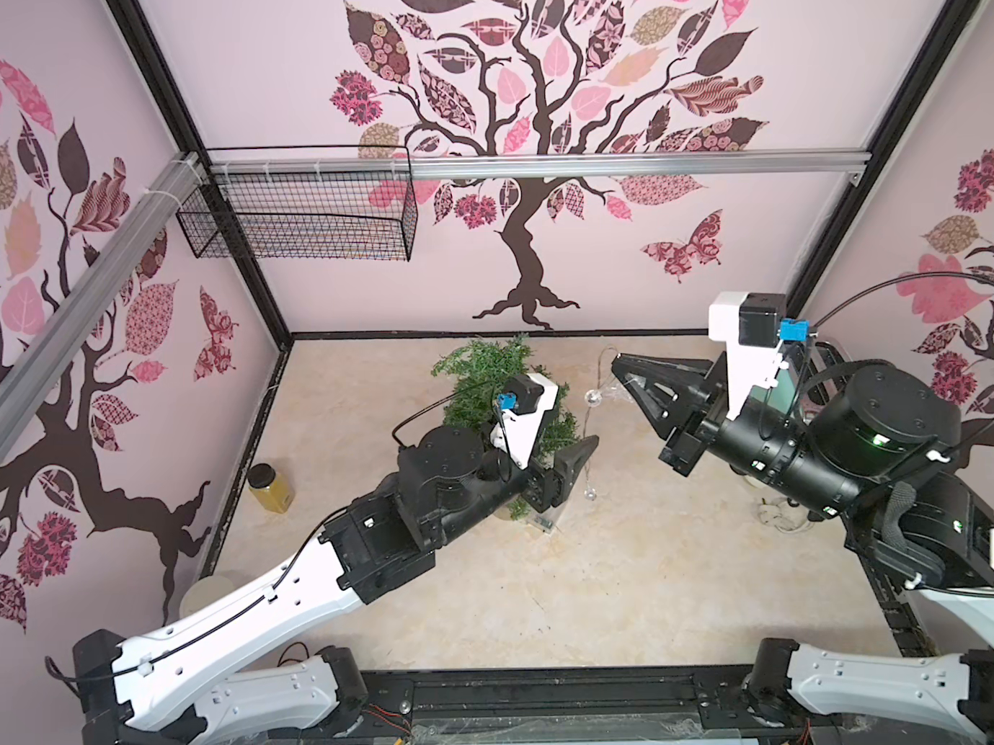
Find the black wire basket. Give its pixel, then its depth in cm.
(298, 204), 97.1 cm
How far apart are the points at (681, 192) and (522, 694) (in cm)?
93.0
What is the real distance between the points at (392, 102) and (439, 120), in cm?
8.2
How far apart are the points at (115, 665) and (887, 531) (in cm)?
57.7
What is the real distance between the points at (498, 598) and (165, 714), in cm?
52.6
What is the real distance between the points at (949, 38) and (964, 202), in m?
0.250
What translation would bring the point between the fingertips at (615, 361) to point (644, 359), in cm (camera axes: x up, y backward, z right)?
0.1, 1.6, 2.1
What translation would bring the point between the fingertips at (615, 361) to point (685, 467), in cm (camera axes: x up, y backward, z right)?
-8.6, 4.8, 4.5
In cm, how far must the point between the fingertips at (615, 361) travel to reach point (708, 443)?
11.1
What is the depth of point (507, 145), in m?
0.942
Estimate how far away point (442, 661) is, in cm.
79.4
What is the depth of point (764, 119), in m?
0.920
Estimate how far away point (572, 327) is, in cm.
125.3
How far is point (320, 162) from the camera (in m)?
0.932
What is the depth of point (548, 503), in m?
0.547
